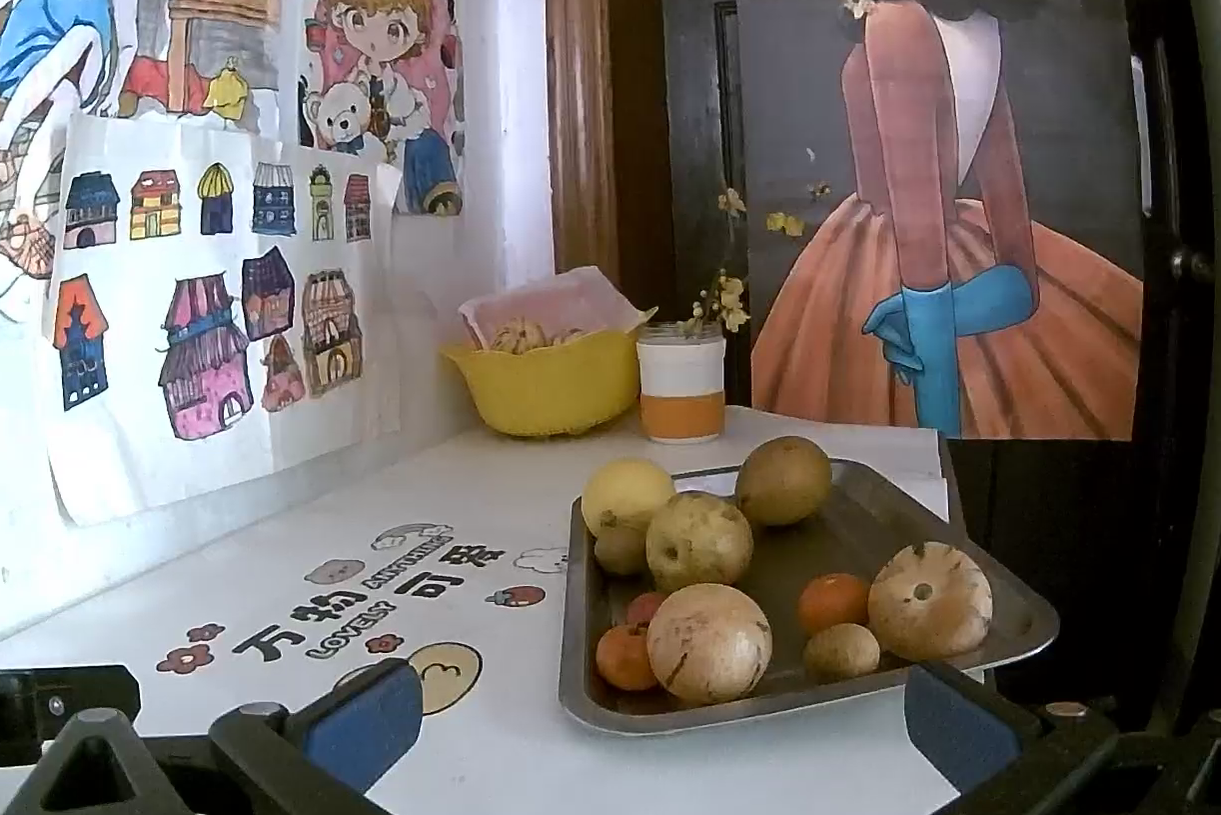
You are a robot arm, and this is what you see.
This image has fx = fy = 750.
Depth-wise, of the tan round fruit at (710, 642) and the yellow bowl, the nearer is the tan round fruit.
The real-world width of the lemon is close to 5 cm.
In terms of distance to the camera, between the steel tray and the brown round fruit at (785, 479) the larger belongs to the brown round fruit.
